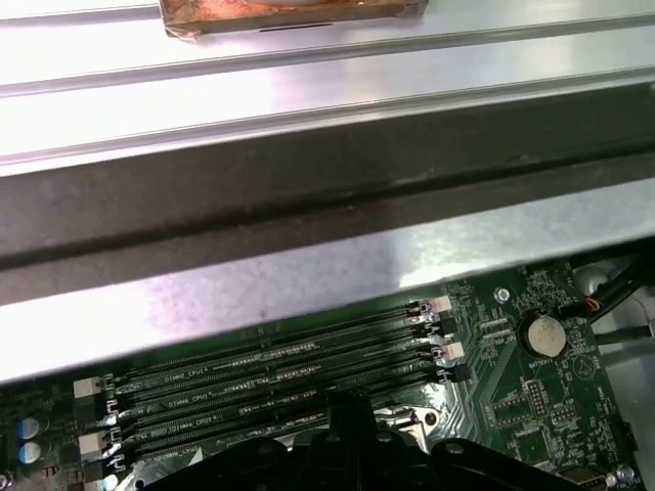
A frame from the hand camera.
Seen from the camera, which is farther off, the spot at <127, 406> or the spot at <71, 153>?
Ranking the spot at <127, 406> and the spot at <71, 153> by depth, the farther comes out as the spot at <71, 153>.
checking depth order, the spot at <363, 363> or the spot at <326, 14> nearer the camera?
From the camera's viewpoint, the closer of the spot at <363, 363> and the spot at <326, 14> is the spot at <363, 363>.
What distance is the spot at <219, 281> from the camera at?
The distance between the lens and the spot at <219, 281> is 3.9 cm.
